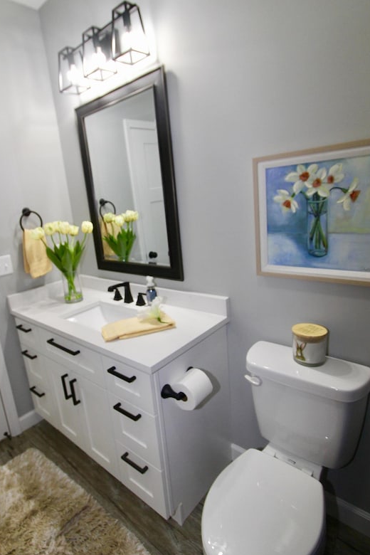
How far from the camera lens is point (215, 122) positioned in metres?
1.33

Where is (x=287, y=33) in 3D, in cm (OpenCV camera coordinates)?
(34, -82, 110)

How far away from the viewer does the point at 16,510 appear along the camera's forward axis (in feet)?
4.93

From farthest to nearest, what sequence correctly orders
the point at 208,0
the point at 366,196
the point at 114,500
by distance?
the point at 114,500 > the point at 208,0 > the point at 366,196

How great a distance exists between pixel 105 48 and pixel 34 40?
0.72 metres

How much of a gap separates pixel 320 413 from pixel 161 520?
3.02 feet

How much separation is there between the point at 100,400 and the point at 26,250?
1032 mm

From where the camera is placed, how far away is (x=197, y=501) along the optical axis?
1.50 metres

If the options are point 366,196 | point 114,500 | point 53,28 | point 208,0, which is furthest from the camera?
point 53,28

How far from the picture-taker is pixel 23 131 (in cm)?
189

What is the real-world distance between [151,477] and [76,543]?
464 millimetres

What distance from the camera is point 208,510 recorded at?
1007mm

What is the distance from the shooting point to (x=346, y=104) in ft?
3.39

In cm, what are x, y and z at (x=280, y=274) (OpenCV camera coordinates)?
(37, -1, 127)

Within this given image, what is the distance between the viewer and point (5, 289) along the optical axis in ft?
6.20

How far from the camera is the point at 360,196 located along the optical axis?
3.45 ft

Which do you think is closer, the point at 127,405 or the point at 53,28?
the point at 127,405

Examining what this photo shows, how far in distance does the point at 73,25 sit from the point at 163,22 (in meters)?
0.69

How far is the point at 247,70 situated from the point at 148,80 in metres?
0.50

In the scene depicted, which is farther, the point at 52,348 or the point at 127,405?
the point at 52,348

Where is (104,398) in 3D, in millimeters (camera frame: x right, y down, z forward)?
(-364, 542, 1413)

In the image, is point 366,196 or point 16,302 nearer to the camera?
point 366,196

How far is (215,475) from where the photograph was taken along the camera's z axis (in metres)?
1.58
